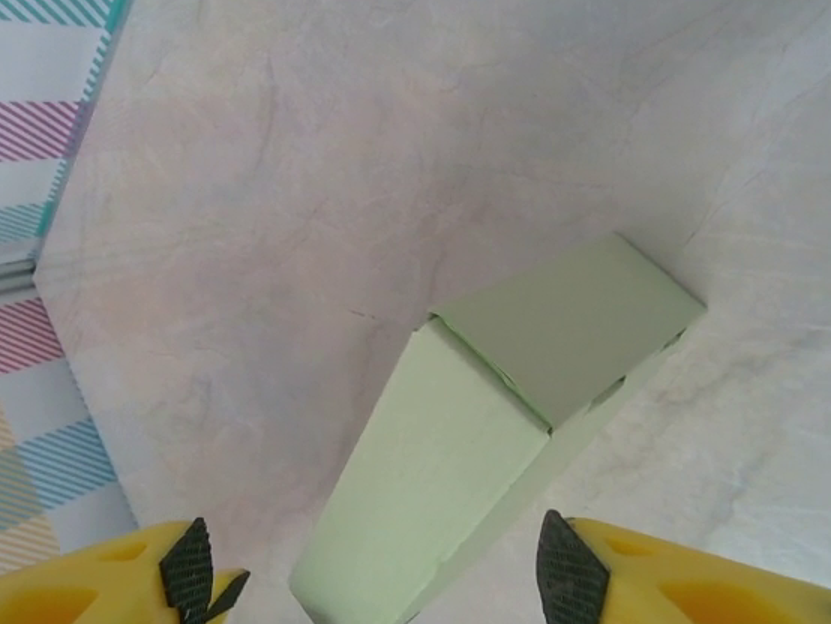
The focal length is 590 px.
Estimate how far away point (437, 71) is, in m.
0.237
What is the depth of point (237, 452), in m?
0.455
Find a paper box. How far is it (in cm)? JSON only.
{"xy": [447, 477], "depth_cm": 15.0}
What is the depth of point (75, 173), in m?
0.528
